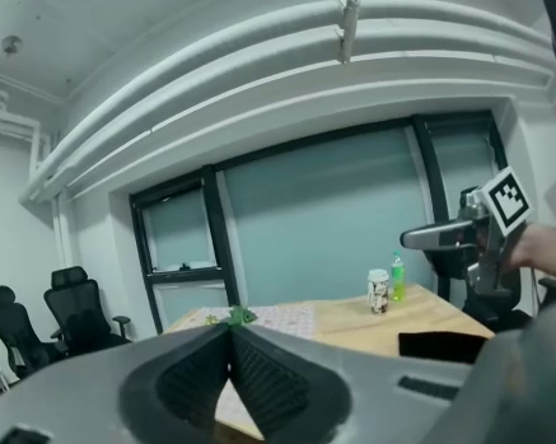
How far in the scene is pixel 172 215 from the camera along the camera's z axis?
1595 millimetres

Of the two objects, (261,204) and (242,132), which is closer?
(242,132)

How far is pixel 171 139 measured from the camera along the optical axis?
1208 mm

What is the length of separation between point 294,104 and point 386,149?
79.9cm

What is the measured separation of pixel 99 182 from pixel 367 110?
2.269 meters

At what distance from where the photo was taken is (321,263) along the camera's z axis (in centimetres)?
148.5

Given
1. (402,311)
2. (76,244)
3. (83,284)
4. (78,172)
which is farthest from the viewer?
(76,244)

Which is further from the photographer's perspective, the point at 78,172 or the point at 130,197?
the point at 130,197

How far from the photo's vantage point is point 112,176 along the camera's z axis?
1.283 metres

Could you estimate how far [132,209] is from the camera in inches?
60.30

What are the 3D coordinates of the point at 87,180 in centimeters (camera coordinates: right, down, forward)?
(-180.6, -44.4, 125.9)

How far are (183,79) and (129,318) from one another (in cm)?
181.6

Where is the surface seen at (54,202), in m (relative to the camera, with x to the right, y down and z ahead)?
(-2.280, -0.237, 1.145)

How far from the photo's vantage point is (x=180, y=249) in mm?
1595

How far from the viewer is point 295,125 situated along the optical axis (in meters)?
1.158

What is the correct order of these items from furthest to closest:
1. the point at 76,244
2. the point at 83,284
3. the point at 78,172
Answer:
the point at 76,244 > the point at 83,284 > the point at 78,172

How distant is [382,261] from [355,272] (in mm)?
224

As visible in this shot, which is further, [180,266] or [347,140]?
[180,266]

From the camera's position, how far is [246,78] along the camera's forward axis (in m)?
0.878

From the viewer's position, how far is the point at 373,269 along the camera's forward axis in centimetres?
144.6

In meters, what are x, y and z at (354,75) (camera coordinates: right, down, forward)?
(0.509, -0.891, 1.034)

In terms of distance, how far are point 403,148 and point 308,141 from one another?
0.759m

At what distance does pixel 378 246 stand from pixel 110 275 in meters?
2.320
